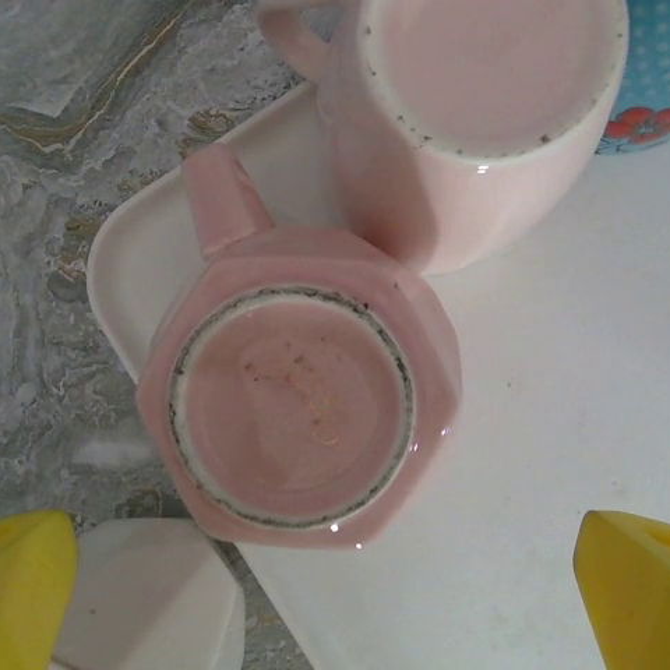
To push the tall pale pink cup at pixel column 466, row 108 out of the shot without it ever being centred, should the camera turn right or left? Left.
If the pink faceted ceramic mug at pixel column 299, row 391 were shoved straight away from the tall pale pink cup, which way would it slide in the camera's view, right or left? Left.
